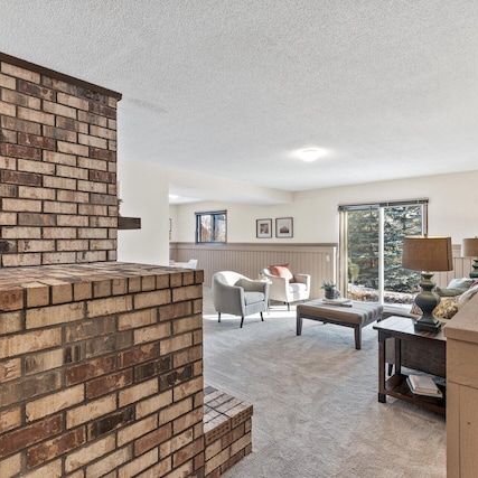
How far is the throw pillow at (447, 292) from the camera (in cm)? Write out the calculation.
Endpoints: (434, 290), (464, 292)
True size ≈ 34.6 cm
Apparent size = √((464 - 434)² + (292 - 290)²) = 30 px
Focal length ≈ 340 px
Depth = focal length · true size / apparent size = 340 · 34.6 / 30 = 392.1 cm
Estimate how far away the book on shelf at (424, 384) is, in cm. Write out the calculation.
Endpoints: (407, 376), (442, 397)
True size ≈ 29.8 cm
Apparent size = √((442 - 407)² + (397 - 376)²) = 41 px
Depth = focal length · true size / apparent size = 340 · 29.8 / 41 = 247.1 cm
